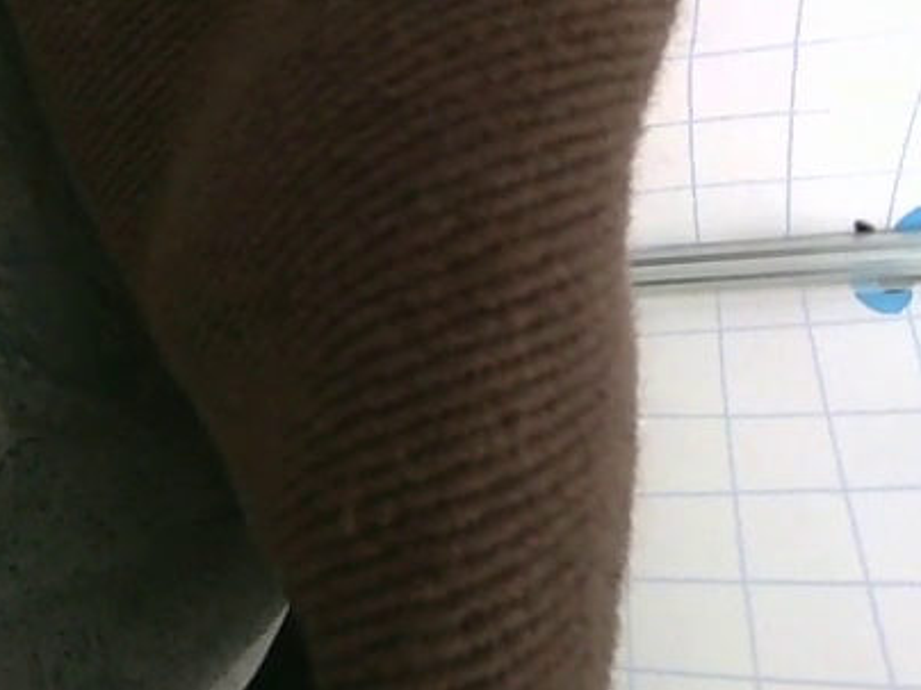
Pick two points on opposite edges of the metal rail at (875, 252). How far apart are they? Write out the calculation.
Real size ≈ 5.0 cm
Edge pixels: (874, 232), (878, 286)
Size in pixels = sqrt((878 - 874)^2 + (286 - 232)^2) = 54 px
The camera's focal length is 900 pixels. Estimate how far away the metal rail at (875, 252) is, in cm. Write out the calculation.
Depth = focal length * real size / size in pixels = 900 * 5.0 / 54 = 83.3 cm
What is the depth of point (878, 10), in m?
0.657
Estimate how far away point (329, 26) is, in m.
0.062
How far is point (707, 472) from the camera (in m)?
0.738
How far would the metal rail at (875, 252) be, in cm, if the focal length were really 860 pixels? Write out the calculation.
Depth = focal length * real size / size in pixels = 860 * 5.0 / 54 = 79.6 cm
